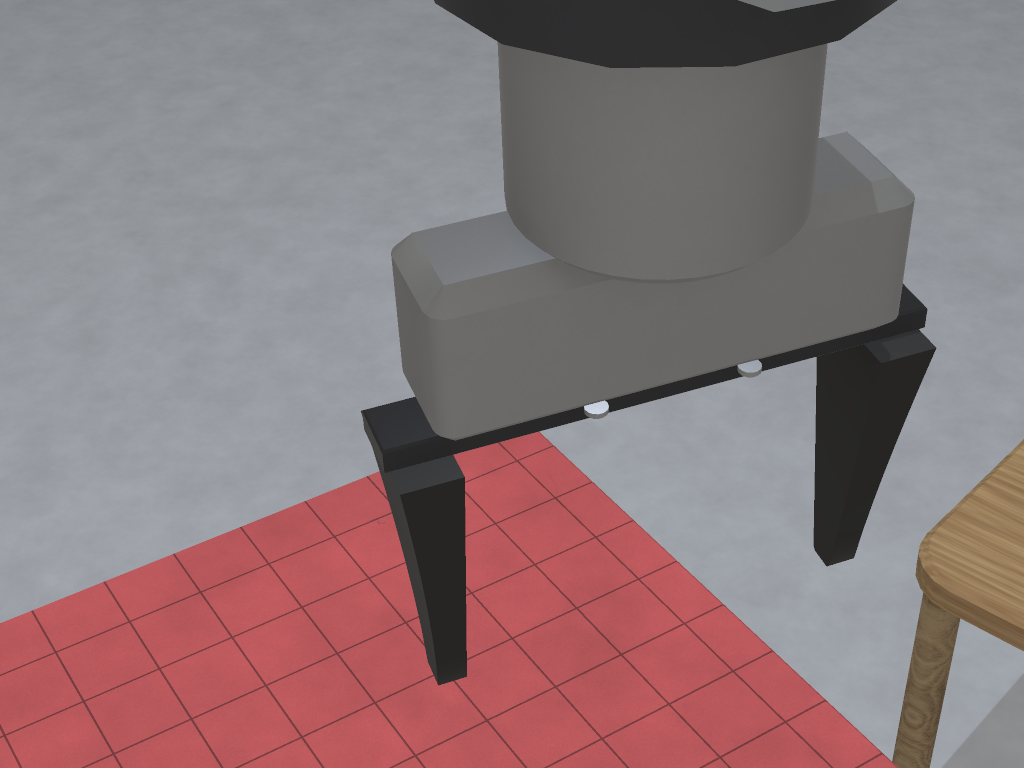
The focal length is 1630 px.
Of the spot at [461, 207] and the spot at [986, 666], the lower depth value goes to the spot at [986, 666].
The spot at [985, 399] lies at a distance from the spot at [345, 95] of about 1.23 m.
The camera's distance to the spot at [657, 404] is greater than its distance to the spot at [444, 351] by 1.73 m.
